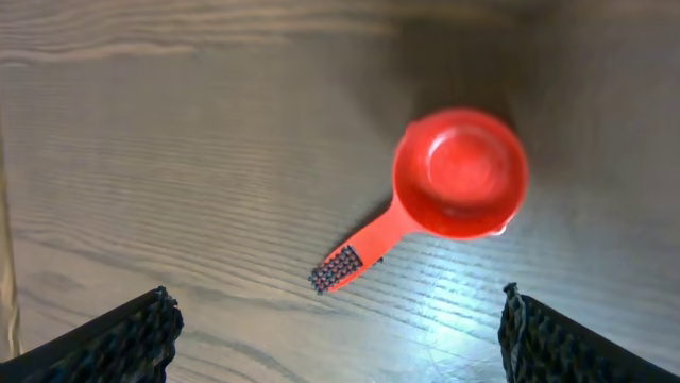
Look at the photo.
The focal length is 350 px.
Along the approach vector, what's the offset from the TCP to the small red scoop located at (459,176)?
about 0.102 m

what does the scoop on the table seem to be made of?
plastic

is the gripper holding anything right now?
no, nothing

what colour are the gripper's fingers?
black

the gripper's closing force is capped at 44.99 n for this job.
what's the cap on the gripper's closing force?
the closing force is capped at 44.99 n.

